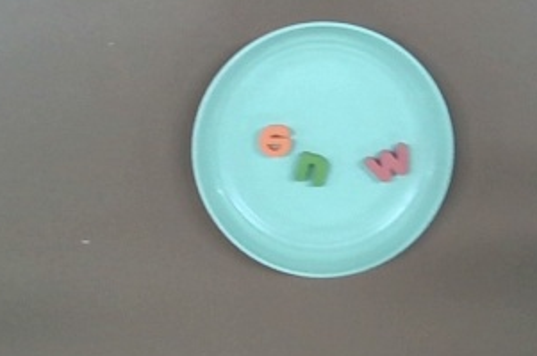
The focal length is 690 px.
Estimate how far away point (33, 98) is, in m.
0.548
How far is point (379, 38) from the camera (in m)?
0.511
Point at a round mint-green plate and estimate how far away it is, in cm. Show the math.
Location: (352, 93)
Edge pixels: (193, 150), (452, 150)
Size in the image = 452 - 193 = 259 px
Physical size ≈ 19.7 cm
Distance from the camera = focal length × physical size / size in the image = 690 × 19.7 / 259 = 52.5 cm
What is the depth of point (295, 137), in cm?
54.5
